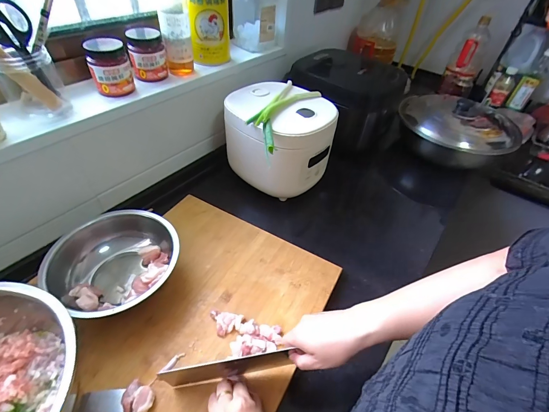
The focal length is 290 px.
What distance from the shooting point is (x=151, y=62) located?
581 mm

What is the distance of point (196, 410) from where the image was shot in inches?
15.28

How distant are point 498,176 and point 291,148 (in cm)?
66.6

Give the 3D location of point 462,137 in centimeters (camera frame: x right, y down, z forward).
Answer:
(48.8, -17.8, 75.7)

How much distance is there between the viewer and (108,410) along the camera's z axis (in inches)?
15.12

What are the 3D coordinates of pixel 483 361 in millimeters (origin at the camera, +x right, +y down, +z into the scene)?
(120, 89, 167)

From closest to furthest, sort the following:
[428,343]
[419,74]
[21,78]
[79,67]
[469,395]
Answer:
1. [469,395]
2. [428,343]
3. [21,78]
4. [79,67]
5. [419,74]

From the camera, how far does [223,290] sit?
519 millimetres

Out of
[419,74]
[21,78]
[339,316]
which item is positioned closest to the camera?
[339,316]

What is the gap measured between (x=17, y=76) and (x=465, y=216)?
1120 mm

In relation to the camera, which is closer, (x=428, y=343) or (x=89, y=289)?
(x=428, y=343)

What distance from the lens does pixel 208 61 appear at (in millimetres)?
697

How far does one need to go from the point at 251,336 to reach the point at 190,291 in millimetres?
135

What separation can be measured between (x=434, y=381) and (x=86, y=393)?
441 millimetres

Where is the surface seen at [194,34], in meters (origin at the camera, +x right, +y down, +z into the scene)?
(-0.175, -0.374, 0.638)

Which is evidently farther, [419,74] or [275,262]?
[419,74]

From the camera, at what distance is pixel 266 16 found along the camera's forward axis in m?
0.757

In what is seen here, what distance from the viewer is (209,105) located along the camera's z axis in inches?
27.58

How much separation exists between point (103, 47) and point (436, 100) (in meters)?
0.884

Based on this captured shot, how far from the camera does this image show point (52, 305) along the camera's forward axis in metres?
0.372

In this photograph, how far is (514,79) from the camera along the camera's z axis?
105.4cm

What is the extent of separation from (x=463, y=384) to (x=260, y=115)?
493 mm

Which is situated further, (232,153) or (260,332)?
(232,153)
